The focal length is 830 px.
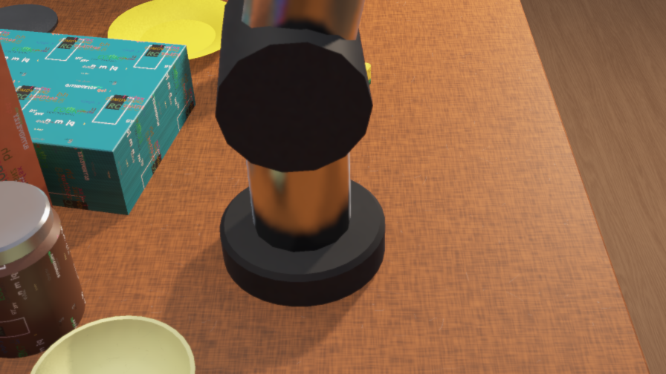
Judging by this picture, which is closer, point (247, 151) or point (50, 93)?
point (247, 151)

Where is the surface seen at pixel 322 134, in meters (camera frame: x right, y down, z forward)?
(-0.007, -0.034, 0.543)

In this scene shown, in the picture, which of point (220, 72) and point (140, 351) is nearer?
point (220, 72)

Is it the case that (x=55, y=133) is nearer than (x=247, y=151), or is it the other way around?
(x=247, y=151)

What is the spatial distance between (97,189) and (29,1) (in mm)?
445

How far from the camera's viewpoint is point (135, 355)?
59.2 cm

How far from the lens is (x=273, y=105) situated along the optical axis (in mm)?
527

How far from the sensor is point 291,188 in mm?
591

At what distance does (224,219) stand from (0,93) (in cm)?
19.0

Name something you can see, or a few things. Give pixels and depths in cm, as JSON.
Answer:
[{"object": "plate", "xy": [174, 24], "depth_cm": 97.8}]

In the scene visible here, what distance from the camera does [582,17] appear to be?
233.2cm

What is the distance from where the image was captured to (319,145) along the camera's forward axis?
54.9 cm

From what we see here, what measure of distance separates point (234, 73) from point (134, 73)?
0.289m

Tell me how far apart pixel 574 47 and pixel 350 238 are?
5.699 ft

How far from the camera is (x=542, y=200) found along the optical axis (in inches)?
28.45

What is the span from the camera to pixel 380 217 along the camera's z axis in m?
0.659

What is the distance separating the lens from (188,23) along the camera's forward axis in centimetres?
98.0

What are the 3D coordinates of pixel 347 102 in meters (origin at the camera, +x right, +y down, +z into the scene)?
(0.009, -0.053, 0.529)
